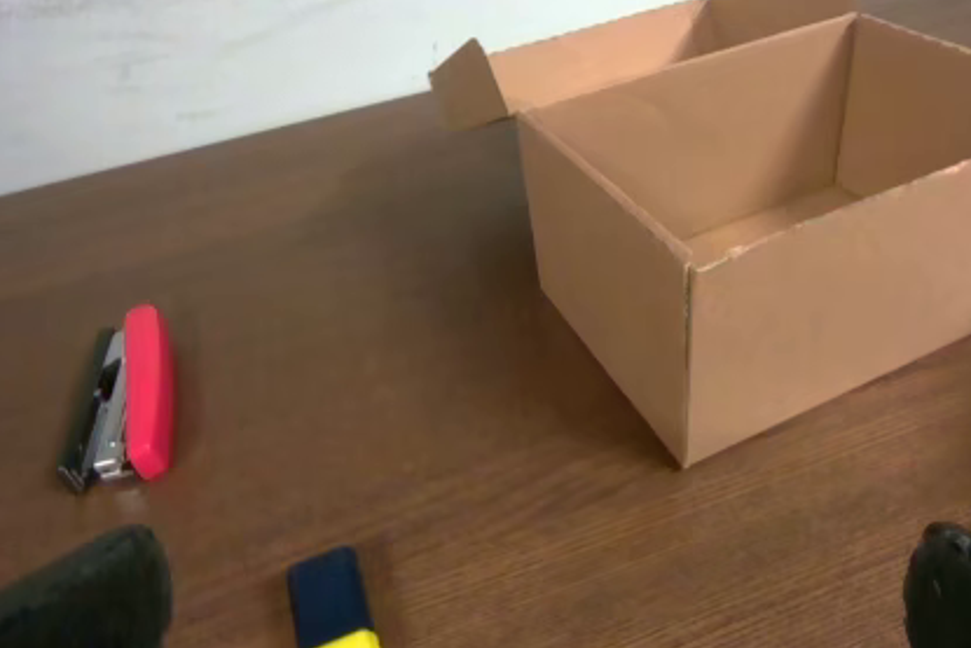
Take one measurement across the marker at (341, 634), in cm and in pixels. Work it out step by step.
Real size ≈ 2.3 cm
Edges: (300, 645), (373, 627)
Size in the image = √((373 - 300)² + (645 - 627)²) = 75 px
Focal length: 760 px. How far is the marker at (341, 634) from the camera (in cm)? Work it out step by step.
Depth = focal length × real size / size in the image = 760 × 2.3 / 75 = 23.3 cm
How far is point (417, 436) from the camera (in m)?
0.328
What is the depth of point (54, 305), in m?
0.436
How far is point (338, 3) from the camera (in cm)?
56.4
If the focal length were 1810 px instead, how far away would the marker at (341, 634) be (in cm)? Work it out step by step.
Depth = focal length × real size / size in the image = 1810 × 2.3 / 75 = 55.5 cm
